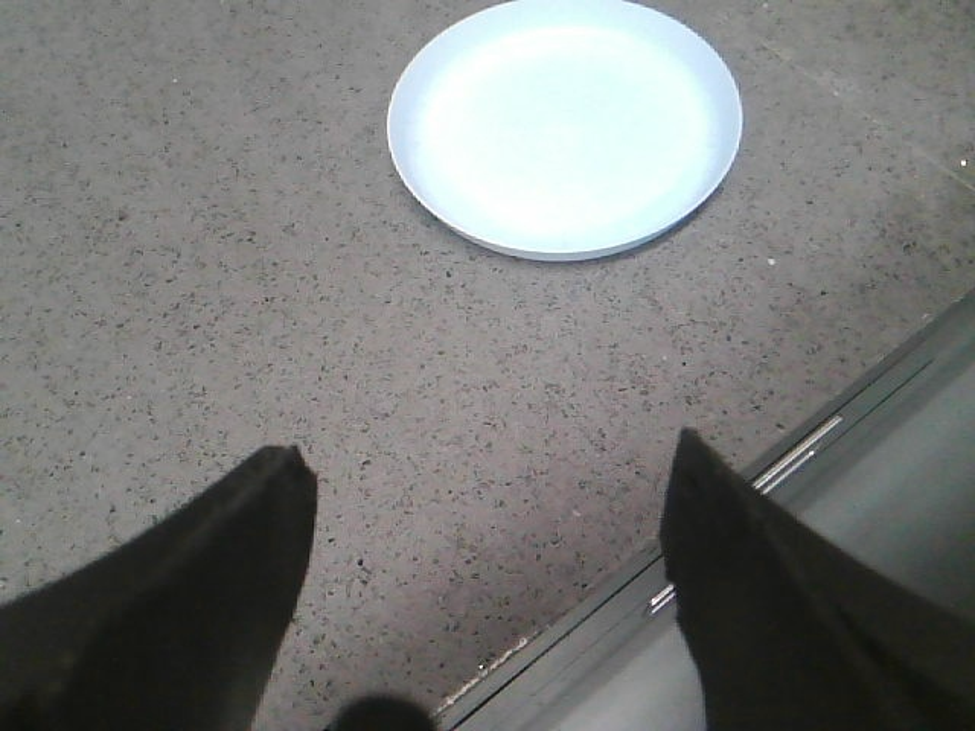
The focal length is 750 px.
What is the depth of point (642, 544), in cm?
30.0
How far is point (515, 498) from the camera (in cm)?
31.2
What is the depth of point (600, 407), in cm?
33.0
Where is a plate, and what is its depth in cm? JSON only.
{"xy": [559, 130], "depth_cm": 40.7}
